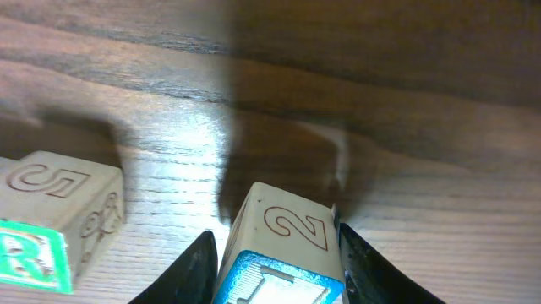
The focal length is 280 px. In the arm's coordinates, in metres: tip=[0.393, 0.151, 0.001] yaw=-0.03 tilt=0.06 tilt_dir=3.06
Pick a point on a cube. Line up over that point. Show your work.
Cube: at (61, 190)
Spot straight below the gripper: (267, 251)
Offset right in the picture ~ -0.061 m
Offset up in the picture ~ 0.027 m
Picture right, in the arm's axes = (cos(yaw), sin(yaw)) = (cos(-0.03), sin(-0.03)) = (1.000, -0.030)
Picture up, in the arm's axes = (-sin(yaw), cos(yaw)) = (0.030, 1.000)
Move = offset right * picture right + offset up * picture up = -0.061 * (1.000, -0.030) + 0.027 * (0.030, 1.000) = (-0.060, 0.029) m
Goal = tip + move = (0.393, 0.151) + (-0.060, 0.029) = (0.333, 0.180) m
Length of the move = sqrt((-0.060)**2 + 0.029**2) = 0.067 m
Lined up before the move (within 0.02 m)? 0.067 >= 0.02, so no
